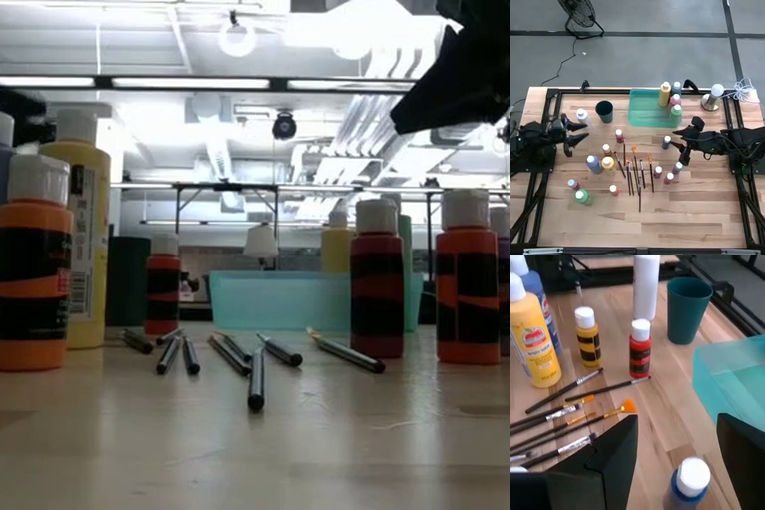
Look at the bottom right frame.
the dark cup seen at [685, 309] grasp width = 6.7 cm
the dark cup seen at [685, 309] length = 12.2 cm
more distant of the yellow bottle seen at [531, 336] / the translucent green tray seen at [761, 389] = the translucent green tray
